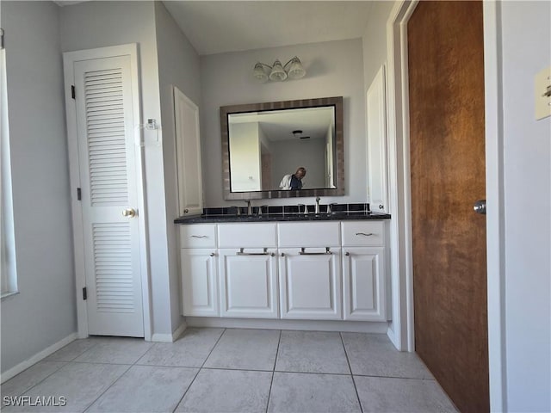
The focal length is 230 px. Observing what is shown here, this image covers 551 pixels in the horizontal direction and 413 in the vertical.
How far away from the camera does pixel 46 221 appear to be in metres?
1.56

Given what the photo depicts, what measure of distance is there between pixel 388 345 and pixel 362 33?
255 cm

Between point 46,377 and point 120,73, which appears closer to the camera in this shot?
point 46,377

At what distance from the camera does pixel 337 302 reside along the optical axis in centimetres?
164

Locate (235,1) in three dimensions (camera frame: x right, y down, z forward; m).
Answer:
(-0.30, -1.52, 1.67)

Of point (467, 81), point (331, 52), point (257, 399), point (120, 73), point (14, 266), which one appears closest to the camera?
point (467, 81)

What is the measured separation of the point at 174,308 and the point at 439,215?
1.83 meters

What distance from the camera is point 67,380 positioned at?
51.1 inches

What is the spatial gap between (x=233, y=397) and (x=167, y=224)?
1.14 meters

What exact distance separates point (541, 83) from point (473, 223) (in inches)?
21.2

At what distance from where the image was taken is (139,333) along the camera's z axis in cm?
168

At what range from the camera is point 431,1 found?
112 centimetres

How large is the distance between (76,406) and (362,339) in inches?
66.8

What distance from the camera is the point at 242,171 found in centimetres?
224

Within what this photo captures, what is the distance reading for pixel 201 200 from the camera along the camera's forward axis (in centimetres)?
220

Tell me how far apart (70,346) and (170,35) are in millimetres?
2440

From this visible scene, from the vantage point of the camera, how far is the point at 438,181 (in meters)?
1.11

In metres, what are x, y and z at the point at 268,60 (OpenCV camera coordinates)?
(-0.07, -1.41, 2.18)

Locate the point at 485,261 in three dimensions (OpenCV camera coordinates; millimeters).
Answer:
(778, 205, 834)

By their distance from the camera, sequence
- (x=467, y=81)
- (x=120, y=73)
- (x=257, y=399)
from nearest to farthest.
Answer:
(x=467, y=81)
(x=257, y=399)
(x=120, y=73)

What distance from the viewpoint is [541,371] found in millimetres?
542

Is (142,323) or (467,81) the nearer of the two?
(467,81)

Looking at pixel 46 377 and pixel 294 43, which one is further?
pixel 294 43
